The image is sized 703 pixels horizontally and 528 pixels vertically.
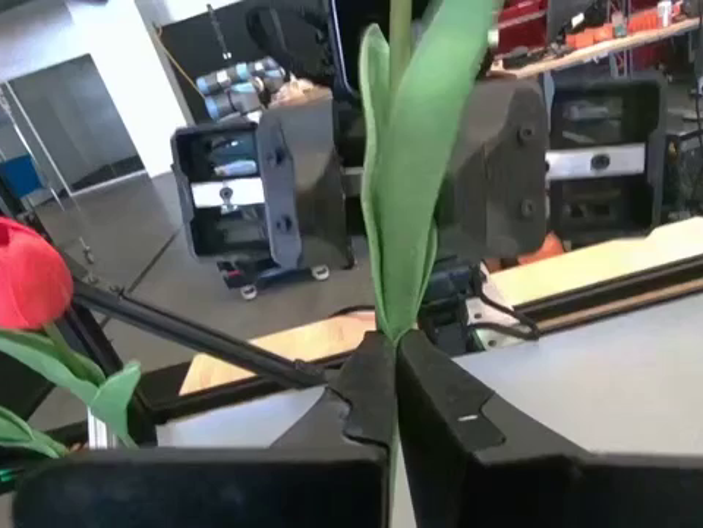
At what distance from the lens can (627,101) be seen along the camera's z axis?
0.163m

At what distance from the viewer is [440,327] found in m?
0.487

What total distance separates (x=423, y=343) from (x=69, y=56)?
4.995m

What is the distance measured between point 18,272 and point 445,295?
1.209 feet

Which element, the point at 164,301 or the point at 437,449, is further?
the point at 164,301

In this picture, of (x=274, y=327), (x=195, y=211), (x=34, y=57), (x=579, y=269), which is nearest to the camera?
(x=195, y=211)

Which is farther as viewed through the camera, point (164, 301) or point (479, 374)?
point (164, 301)

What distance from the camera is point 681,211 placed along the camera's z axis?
1.888 m

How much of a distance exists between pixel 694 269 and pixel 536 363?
223mm

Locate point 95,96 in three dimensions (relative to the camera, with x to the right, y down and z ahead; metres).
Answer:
(-2.278, -1.494, 4.206)

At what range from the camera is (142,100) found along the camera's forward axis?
4265 millimetres

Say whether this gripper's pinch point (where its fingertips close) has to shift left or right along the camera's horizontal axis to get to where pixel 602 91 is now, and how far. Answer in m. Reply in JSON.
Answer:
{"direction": "right", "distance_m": 0.077}

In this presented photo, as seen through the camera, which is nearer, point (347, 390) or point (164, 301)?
point (347, 390)

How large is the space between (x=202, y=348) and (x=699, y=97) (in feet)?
13.249

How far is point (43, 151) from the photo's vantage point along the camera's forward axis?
13.725 ft

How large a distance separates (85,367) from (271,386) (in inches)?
12.63

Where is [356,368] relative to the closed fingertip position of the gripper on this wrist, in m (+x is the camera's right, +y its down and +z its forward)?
(-0.010, -0.001, -0.027)

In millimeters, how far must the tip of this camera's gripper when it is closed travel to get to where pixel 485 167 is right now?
74

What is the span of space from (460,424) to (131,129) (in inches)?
192.92

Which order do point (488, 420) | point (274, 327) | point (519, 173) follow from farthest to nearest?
point (274, 327) > point (519, 173) > point (488, 420)

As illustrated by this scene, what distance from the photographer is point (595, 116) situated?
16.8 centimetres

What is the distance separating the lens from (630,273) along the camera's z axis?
1.812 ft

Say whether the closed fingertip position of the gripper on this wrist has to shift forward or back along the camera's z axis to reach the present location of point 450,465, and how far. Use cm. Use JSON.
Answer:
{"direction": "back", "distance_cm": 4.3}

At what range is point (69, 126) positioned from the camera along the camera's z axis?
4262 millimetres

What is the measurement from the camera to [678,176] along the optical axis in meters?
1.807

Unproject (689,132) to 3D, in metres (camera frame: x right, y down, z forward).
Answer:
(1.251, -0.486, 1.732)

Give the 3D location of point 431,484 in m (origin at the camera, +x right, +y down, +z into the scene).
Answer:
(0.013, 0.036, 0.076)
